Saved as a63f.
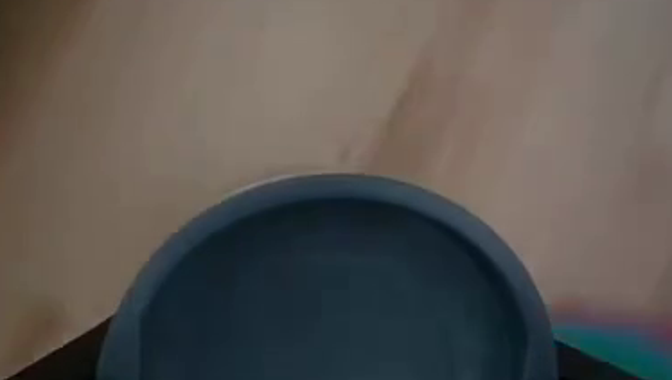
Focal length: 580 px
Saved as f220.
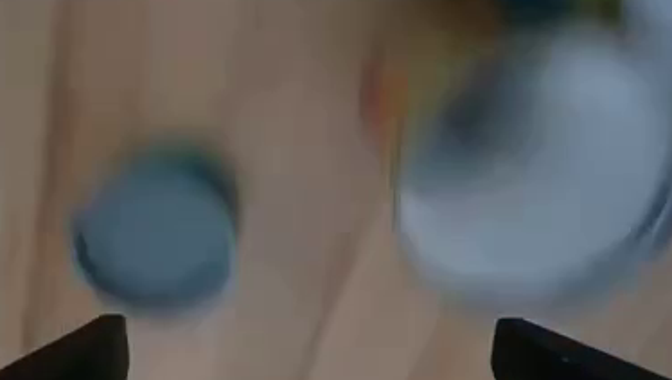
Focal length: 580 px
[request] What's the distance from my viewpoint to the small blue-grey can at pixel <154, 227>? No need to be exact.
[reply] 21 centimeters
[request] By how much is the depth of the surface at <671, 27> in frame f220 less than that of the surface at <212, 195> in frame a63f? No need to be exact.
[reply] 7 centimeters
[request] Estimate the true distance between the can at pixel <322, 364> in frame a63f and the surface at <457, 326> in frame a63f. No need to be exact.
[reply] 2 centimeters
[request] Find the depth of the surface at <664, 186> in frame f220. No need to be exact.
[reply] 13 centimeters
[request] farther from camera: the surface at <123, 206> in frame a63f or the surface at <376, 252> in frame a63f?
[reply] The surface at <123, 206> in frame a63f
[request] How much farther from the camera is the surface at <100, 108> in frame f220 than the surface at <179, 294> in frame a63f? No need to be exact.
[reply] 14 centimeters
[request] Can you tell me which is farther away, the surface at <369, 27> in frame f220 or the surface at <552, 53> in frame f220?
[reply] The surface at <369, 27> in frame f220
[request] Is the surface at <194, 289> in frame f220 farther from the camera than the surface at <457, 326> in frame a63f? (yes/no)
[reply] Yes
